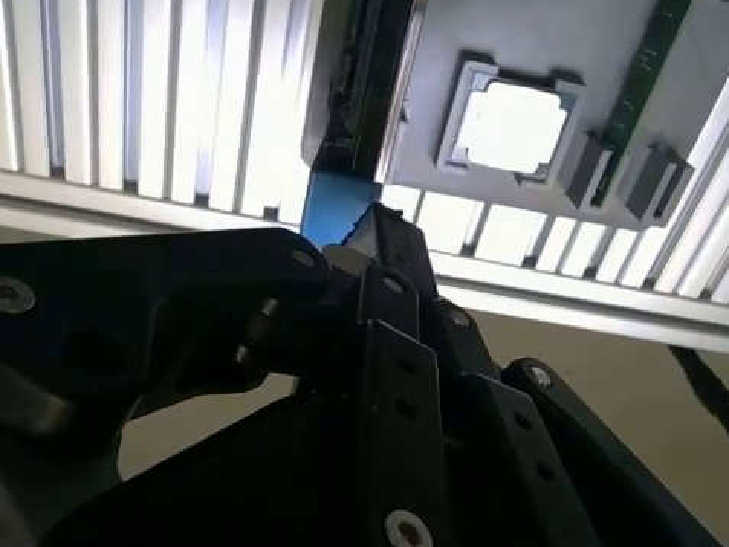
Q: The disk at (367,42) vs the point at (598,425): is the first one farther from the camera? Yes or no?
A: yes
